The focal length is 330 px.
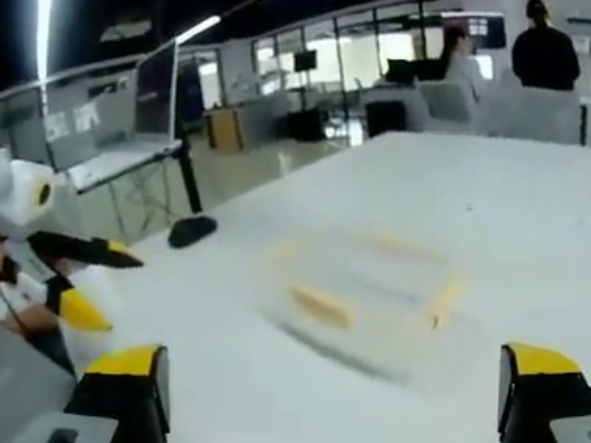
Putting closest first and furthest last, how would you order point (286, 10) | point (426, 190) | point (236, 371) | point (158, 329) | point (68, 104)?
point (236, 371) < point (158, 329) < point (426, 190) < point (68, 104) < point (286, 10)

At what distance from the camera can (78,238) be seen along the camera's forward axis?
0.321m

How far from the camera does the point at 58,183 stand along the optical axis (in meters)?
0.285

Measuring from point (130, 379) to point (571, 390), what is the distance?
0.415ft

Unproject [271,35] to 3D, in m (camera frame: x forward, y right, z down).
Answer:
(5.064, -0.485, -3.184)

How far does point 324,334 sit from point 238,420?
0.416 feet

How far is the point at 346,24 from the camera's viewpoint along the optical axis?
15.020 feet

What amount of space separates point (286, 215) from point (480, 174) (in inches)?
17.26

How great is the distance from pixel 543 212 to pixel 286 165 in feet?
10.761

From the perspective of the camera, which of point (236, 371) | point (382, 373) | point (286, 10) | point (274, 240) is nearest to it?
point (382, 373)

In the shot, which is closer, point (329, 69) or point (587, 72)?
point (587, 72)

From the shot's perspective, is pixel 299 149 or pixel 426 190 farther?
pixel 299 149

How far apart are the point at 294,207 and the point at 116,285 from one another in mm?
369

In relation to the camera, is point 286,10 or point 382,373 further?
point 286,10

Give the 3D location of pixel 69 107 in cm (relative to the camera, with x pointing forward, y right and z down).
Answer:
(403.6, -356.3, -164.1)

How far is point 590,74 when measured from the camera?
6.185 ft

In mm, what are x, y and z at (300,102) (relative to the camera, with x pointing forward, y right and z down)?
(4848, 63, -1814)

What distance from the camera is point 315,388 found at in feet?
0.865

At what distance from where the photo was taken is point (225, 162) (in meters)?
4.210

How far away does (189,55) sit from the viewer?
4830 millimetres

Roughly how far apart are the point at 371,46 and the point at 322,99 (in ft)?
3.826

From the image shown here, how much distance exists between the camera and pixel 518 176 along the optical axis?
608 mm

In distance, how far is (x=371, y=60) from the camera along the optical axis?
4585 mm
